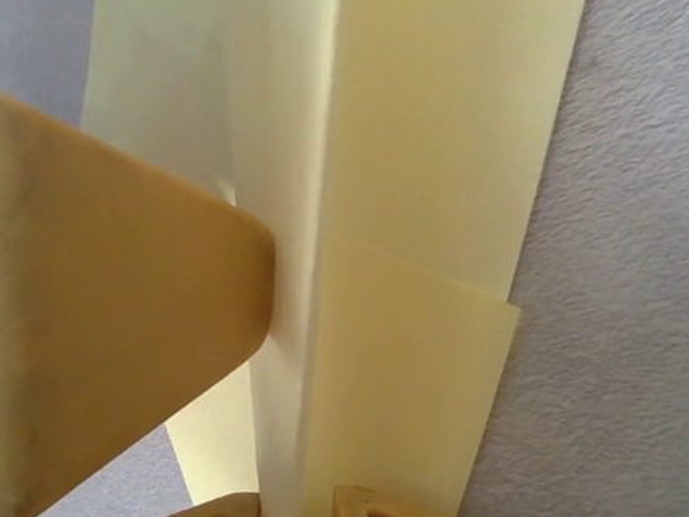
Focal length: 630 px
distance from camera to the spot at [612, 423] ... 0.08m
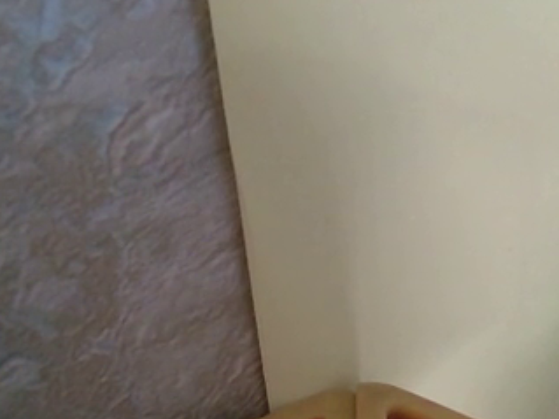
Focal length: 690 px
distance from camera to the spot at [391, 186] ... 0.08m
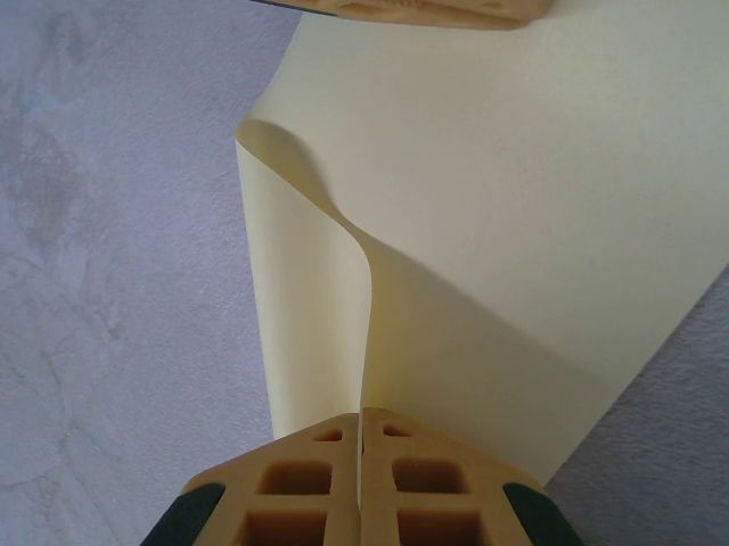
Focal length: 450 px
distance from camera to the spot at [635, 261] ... 0.07m
